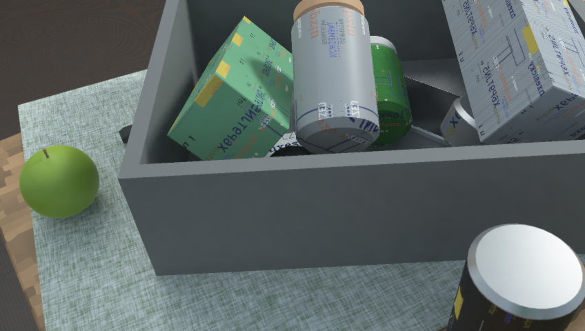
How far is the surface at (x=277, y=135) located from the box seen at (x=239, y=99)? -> 4.0 cm
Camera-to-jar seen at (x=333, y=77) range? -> 42.8 cm
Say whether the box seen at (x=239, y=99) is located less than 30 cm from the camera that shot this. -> no
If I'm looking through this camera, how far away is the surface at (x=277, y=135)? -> 42.8 cm
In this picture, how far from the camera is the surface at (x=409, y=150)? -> 39.4 cm
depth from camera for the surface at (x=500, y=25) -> 46.3 cm
